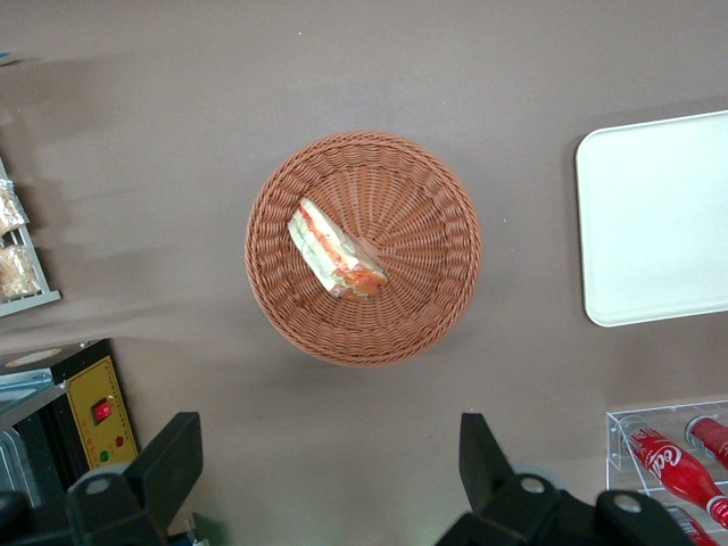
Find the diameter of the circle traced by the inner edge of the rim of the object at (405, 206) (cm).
27 cm.
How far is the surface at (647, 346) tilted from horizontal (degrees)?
0 deg.
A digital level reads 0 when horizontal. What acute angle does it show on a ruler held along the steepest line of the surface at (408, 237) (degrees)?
1 deg.
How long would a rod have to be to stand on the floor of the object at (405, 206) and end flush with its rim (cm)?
4 cm.
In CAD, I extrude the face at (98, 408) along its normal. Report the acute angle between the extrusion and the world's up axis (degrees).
89 deg.
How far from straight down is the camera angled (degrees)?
9 deg.
